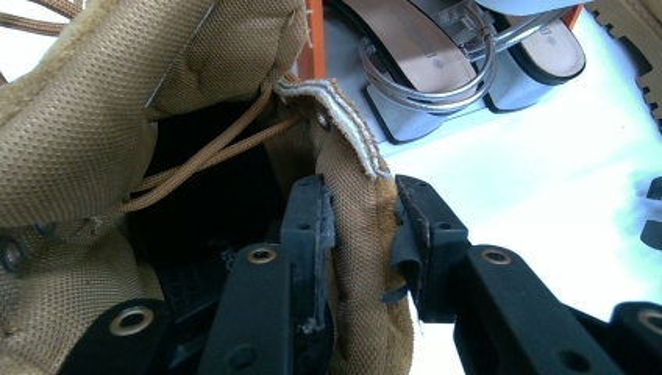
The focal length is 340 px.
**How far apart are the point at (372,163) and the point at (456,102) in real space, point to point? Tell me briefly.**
approx 11.8 centimetres

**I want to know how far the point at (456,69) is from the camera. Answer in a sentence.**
I'd estimate 21.1 centimetres.

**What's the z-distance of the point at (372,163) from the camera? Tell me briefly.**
9.6 centimetres or so.

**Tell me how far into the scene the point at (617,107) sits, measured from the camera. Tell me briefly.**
Depth: 33.1 centimetres.

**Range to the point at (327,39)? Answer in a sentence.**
It's 25.8 centimetres away.

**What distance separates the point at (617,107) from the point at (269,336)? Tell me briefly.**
Estimated: 41.6 centimetres.

